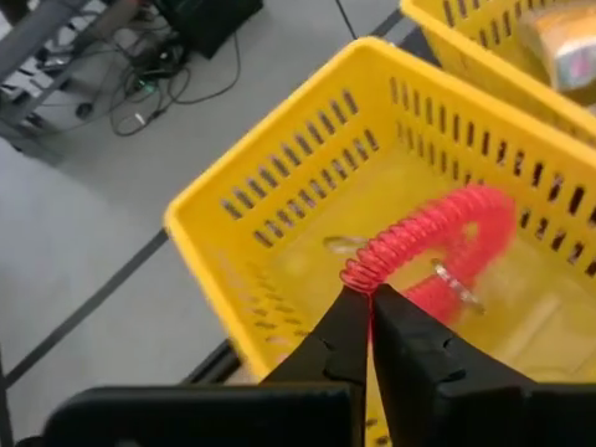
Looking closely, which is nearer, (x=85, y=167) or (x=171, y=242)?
(x=171, y=242)

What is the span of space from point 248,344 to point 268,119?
8.8 cm

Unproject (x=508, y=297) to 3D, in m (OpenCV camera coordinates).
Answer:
(0.079, 0.028, 0.144)

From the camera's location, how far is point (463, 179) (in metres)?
0.16

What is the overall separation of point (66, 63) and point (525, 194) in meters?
2.82

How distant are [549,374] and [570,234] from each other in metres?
0.05

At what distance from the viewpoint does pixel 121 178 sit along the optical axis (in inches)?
81.73

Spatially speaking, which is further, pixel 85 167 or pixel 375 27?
pixel 85 167

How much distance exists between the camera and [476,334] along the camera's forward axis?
5.67 inches

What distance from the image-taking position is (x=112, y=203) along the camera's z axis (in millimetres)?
2019

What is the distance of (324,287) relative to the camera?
0.588ft

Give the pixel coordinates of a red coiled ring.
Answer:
(452, 230)

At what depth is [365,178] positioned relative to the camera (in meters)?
0.19

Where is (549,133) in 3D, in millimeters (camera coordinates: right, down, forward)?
(72, -26, 108)

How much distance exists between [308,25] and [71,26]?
4.998ft

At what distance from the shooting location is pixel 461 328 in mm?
147

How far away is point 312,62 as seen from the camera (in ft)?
5.95
